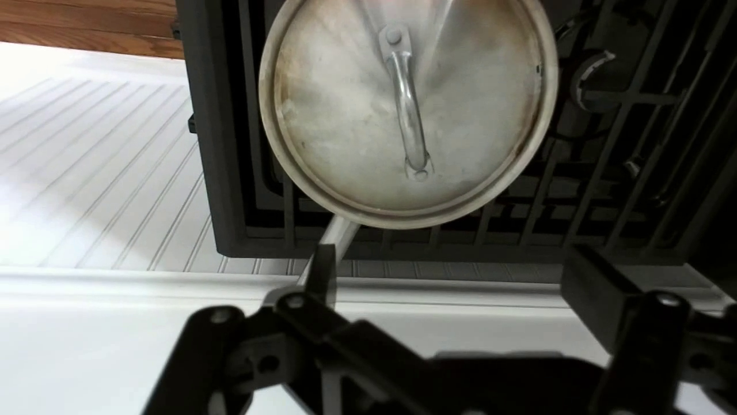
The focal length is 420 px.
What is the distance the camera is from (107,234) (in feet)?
2.002

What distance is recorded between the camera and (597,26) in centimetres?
34.8

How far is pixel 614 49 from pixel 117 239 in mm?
647

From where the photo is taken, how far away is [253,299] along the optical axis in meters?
0.534

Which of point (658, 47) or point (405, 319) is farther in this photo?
point (405, 319)

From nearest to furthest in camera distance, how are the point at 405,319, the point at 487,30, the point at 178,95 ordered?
the point at 487,30, the point at 405,319, the point at 178,95

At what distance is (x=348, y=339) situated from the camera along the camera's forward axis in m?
0.092

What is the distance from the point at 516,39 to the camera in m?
0.263

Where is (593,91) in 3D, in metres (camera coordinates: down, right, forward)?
(-0.106, 0.200, 0.379)

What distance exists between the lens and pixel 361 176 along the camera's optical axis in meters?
0.310

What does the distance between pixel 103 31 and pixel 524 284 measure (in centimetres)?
131.2

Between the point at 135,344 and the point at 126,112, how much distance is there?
2.127ft

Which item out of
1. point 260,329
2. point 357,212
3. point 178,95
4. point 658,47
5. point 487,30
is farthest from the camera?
point 178,95

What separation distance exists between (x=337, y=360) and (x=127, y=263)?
1.896ft

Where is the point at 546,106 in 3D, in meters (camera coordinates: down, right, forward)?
(-0.067, 0.114, 0.273)

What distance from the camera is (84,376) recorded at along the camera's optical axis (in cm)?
45.4

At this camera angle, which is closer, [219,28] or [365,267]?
[219,28]

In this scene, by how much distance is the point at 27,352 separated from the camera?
1.543 ft

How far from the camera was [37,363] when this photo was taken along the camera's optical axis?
46.0 centimetres

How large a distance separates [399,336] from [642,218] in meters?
0.315

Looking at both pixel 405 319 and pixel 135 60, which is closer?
pixel 405 319

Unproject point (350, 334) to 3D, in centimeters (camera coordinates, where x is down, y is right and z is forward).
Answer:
(2.7, -0.5, 9.3)

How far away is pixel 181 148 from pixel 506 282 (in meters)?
0.645
